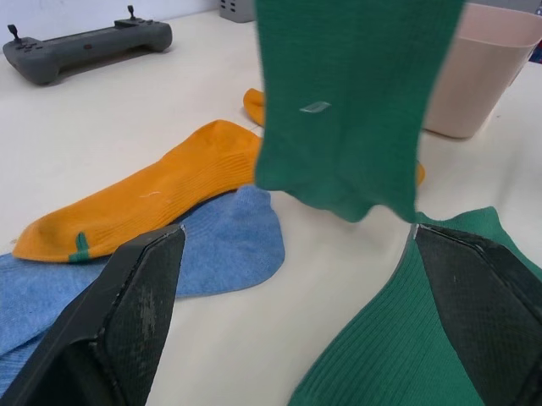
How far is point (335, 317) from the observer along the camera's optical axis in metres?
0.190

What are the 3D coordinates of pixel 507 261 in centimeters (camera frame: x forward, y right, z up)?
(6.9, 4.9, -1.3)

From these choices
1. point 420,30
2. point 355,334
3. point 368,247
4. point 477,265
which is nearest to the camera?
point 477,265

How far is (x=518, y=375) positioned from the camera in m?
0.061

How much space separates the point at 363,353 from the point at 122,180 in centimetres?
20.9

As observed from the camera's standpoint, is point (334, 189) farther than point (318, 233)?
No

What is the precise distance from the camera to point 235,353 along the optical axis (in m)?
0.172

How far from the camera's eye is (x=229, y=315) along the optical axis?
188mm

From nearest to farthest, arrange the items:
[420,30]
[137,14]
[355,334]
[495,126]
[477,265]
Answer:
[477,265], [420,30], [355,334], [495,126], [137,14]

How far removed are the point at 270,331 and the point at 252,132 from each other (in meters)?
0.206

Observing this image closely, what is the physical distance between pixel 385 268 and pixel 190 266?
0.124m

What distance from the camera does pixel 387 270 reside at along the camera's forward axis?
217 millimetres

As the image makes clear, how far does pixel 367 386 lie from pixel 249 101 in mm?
291

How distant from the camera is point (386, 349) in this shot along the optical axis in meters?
0.172

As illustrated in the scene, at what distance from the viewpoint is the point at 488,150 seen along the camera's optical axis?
33.7 cm

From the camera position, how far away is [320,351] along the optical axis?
175mm

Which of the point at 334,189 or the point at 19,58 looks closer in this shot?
the point at 334,189

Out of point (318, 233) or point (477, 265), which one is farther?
point (318, 233)

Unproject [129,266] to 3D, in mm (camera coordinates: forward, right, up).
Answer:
(69, -29, -13)

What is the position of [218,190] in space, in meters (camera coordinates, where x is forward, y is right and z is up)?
(0.250, -0.039, 0.008)

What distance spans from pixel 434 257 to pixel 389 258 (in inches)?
5.51

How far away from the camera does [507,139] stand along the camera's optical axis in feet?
1.169

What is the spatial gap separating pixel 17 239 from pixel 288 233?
17.8 centimetres
